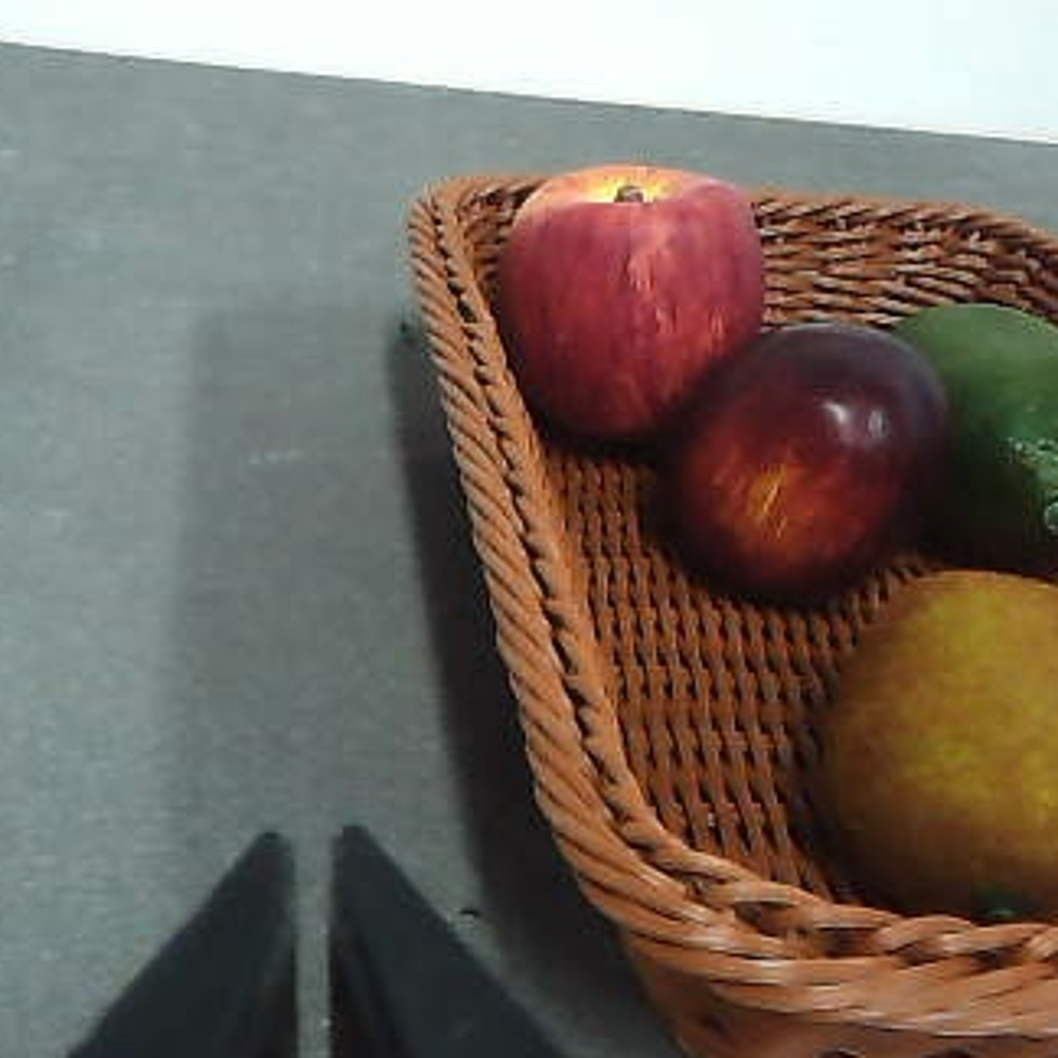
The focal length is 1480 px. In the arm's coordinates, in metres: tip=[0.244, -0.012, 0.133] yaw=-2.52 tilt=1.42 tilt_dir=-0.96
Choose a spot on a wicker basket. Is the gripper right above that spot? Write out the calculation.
Wicker basket: pixel (618, 814)
Where the gripper would land: below the picture
Offset right in the picture: about 0.047 m
Offset up in the picture: about 0.074 m
Picture right, in the arm's axes = (cos(yaw), sin(yaw)) = (cos(-2.52), sin(-2.52)) = (-0.813, -0.582)
Picture up, in the arm's axes = (-sin(yaw), cos(yaw)) = (0.582, -0.813)
Move = offset right * picture right + offset up * picture up = 0.047 * (-0.813, -0.582) + 0.074 * (0.582, -0.813) = (0.005, -0.088) m
New position = tip + move = (0.244, -0.012) + (0.005, -0.088) = (0.249, -0.100) m
Length of the move = sqrt(0.005^2 + (-0.088)^2) = 0.088 m
Lined up (within 0.02 m)? 0.088 >= 0.02, so no
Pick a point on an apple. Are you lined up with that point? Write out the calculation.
Apple: pixel (635, 298)
Where the gripper would land: below the picture
Offset right in the picture: about 0.081 m
Offset up in the picture: about 0.253 m
Picture right, in the arm's axes = (cos(yaw), sin(yaw)) = (cos(-2.52), sin(-2.52)) = (-0.813, -0.582)
Picture up, in the arm's axes = (-sin(yaw), cos(yaw)) = (0.582, -0.813)
Move = offset right * picture right + offset up * picture up = 0.081 * (-0.813, -0.582) + 0.253 * (0.582, -0.813) = (0.081, -0.253) m
New position = tip + move = (0.244, -0.012) + (0.081, -0.253) = (0.325, -0.265) m
Length of the move = sqrt(0.081^2 + (-0.253)^2) = 0.266 m
Lined up (within 0.02 m)? 0.266 >= 0.02, so no
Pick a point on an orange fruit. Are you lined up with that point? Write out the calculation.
Orange fruit: pixel (1000, 742)
Where the gripper would land: below the picture
Offset right in the picture: about 0.118 m
Offset up in the picture: about 0.107 m
Picture right, in the arm's axes = (cos(yaw), sin(yaw)) = (cos(-2.52), sin(-2.52)) = (-0.813, -0.582)
Picture up, in the arm's axes = (-sin(yaw), cos(yaw)) = (0.582, -0.813)
Move = offset right * picture right + offset up * picture up = 0.118 * (-0.813, -0.582) + 0.107 * (0.582, -0.813) = (-0.034, -0.156) m
New position = tip + move = (0.244, -0.012) + (-0.034, -0.156) = (0.210, -0.168) m
Length of the move = sqrt((-0.034)^2 + (-0.156)^2) = 0.160 m
Lined up (within 0.02 m)? 0.160 >= 0.02, so no
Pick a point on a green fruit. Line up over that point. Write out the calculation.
Green fruit: pixel (1017, 426)
Where the gripper would land: below the picture
Offset right in the picture: about 0.166 m
Offset up in the picture: about 0.220 m
Picture right, in the arm's axes = (cos(yaw), sin(yaw)) = (cos(-2.52), sin(-2.52)) = (-0.813, -0.582)
Picture up, in the arm's axes = (-sin(yaw), cos(yaw)) = (0.582, -0.813)
Move = offset right * picture right + offset up * picture up = 0.166 * (-0.813, -0.582) + 0.220 * (0.582, -0.813) = (-0.007, -0.275) m
New position = tip + move = (0.244, -0.012) + (-0.007, -0.275) = (0.237, -0.287) m
Length of the move = sqrt((-0.007)^2 + (-0.275)^2) = 0.275 m
Already lined up (within 0.02 m)? 0.275 >= 0.02, so no
